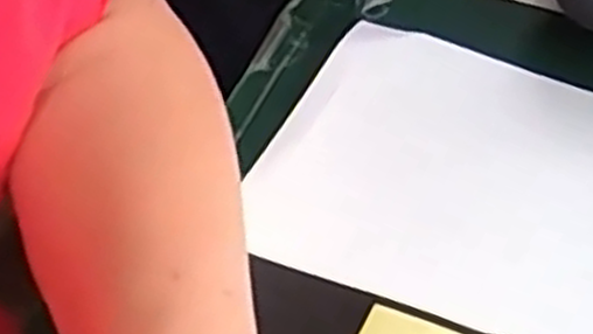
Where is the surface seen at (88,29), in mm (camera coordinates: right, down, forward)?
(-68, -46, 309)

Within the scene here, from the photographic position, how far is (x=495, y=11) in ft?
1.313

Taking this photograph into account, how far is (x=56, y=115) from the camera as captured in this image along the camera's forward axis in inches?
11.62

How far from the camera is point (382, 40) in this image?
38.1cm

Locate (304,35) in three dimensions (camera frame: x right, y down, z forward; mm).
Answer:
(3, -57, 391)

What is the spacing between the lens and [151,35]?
321mm

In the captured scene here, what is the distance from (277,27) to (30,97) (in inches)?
5.10

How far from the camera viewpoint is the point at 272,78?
1.246 feet

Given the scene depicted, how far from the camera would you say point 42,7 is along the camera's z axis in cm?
29.0

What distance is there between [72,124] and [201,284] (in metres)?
0.076

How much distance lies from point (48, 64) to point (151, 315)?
102 mm

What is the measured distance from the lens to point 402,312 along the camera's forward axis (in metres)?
0.303

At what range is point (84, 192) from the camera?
284 mm

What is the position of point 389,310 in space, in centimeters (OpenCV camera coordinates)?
(3.1, 4.8, 30.3)

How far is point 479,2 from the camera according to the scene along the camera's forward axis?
403 millimetres
